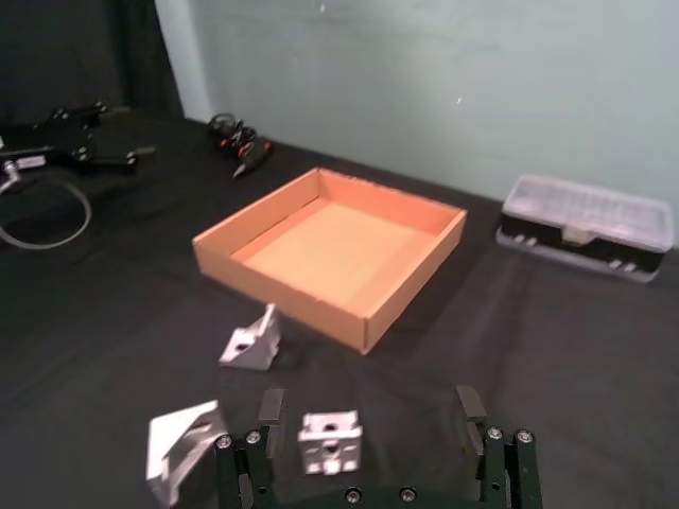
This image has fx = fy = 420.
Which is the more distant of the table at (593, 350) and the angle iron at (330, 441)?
table
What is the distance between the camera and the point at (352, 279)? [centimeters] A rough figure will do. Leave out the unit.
41
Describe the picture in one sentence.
A black gripper reaches over a dark cloth surface with three silver brackets, an open brown box, a clear-lidded case and some dark cables near a pale wall.
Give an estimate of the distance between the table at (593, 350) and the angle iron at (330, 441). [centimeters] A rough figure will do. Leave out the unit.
24
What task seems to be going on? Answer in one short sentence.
A robot gripper seems to be about to pick up silver metal brackets, perhaps to put them in the open box.
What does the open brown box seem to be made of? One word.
Cardboard
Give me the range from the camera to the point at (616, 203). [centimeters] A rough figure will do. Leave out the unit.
45
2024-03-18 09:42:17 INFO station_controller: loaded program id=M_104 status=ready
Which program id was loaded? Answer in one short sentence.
The loaded program id was M_104.
